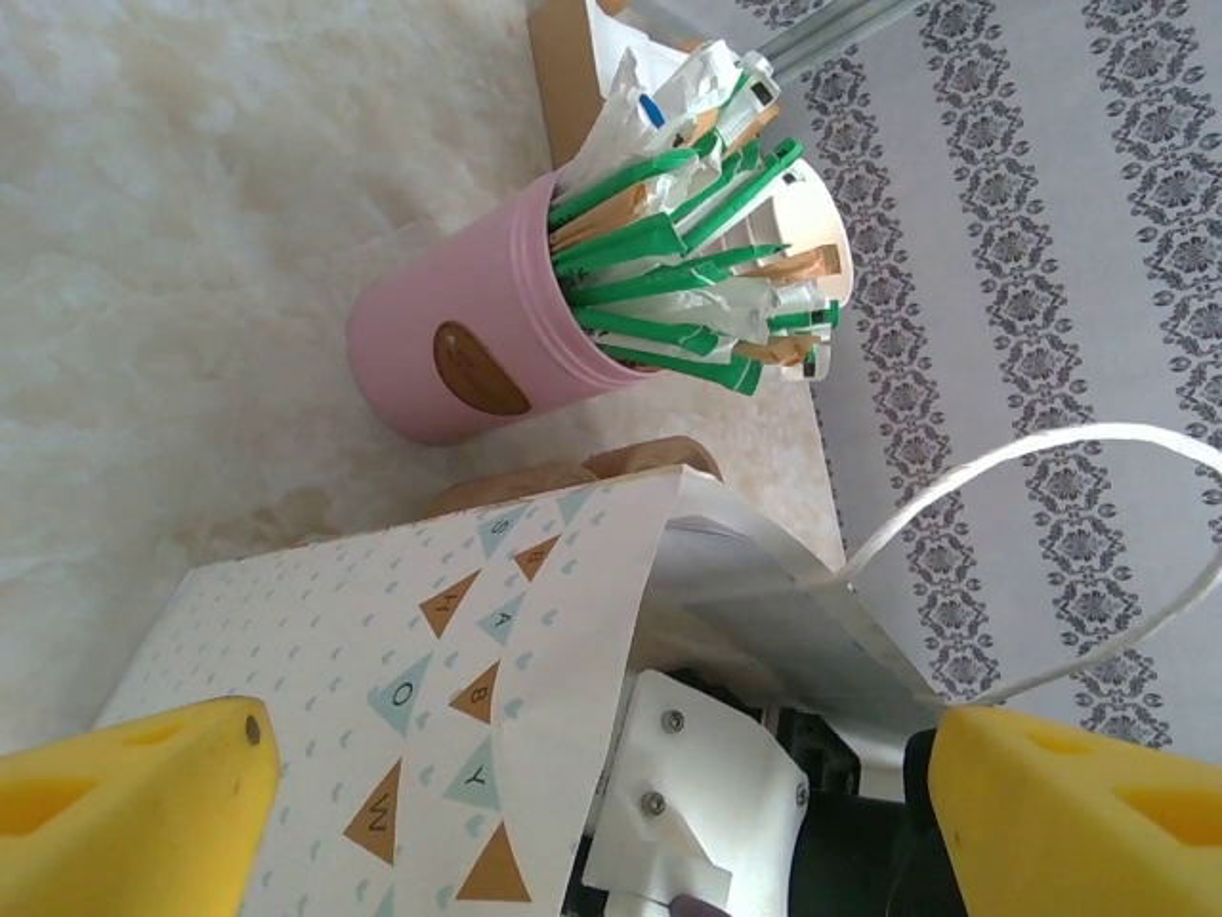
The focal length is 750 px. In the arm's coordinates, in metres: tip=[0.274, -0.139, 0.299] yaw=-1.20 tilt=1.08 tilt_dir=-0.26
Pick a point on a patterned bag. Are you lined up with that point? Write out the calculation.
Patterned bag: at (382, 669)
Spot straight below the gripper: (31, 722)
Offset right in the picture: about 0.026 m
Offset up in the picture: about 0.014 m
Picture right, in the arm's axes = (cos(yaw), sin(yaw)) = (cos(-1.20), sin(-1.20)) = (0.362, -0.932)
Picture up, in the arm's axes = (-sin(yaw), cos(yaw)) = (0.932, 0.362)
Move = offset right * picture right + offset up * picture up = 0.026 * (0.362, -0.932) + 0.014 * (0.932, 0.362) = (0.022, -0.019) m
Target = tip + move = (0.274, -0.139) + (0.022, -0.019) = (0.296, -0.158) m
Length of the move = sqrt(0.022^2 + (-0.019)^2) = 0.029 m
Lined up (within 0.02 m)? 0.029 >= 0.02, so no
